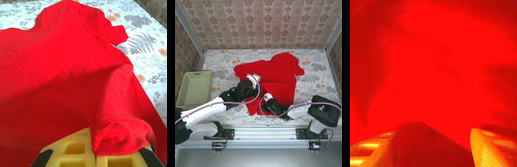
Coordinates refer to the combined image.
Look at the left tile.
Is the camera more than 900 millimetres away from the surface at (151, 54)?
No.
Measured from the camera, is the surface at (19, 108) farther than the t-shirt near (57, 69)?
No.
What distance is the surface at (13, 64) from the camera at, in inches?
13.0 inches.
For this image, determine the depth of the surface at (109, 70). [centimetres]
37.2 centimetres.
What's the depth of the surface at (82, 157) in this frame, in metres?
0.061 metres.
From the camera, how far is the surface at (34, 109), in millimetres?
287 millimetres.
